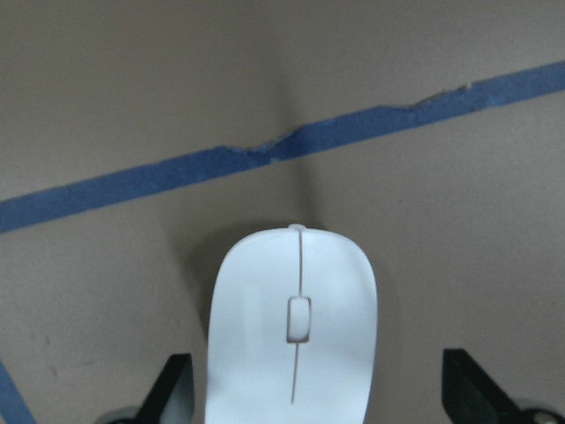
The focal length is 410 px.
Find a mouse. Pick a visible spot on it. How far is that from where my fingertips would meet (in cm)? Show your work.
Where the fingertips would meet: at (314, 359), depth ≈ 16.0 cm
Mouse: at (293, 327), depth ≈ 14.1 cm
Ahead = object depth - fingertip depth = 14.1 - 16.0 = -1.9 cm
Right of the fingertips ≈ -0.9 cm
Down from the fingertips ≈ -1.8 cm
Distance = √(ahead² + right² + down²) = √((-1.9)² + (-0.9)² + (-1.8)²) = 2.8 cm
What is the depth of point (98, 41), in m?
0.121
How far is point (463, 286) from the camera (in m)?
0.169
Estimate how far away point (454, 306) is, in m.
0.172
